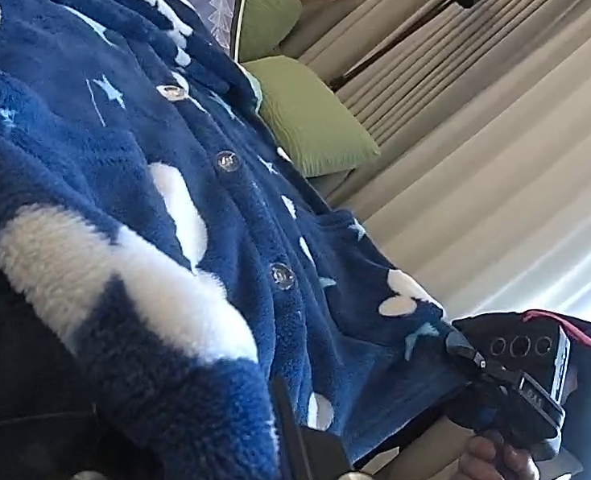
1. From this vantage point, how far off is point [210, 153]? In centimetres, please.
The camera is 31.0 centimetres from point [210, 153].
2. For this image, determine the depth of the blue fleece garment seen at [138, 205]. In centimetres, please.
19.7 centimetres from the camera.
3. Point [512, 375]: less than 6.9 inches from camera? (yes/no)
no
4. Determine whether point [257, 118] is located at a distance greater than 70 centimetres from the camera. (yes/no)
no
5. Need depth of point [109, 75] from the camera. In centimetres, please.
That's 26.7 centimetres.
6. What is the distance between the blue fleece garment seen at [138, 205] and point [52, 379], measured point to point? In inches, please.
Around 3.2 inches.
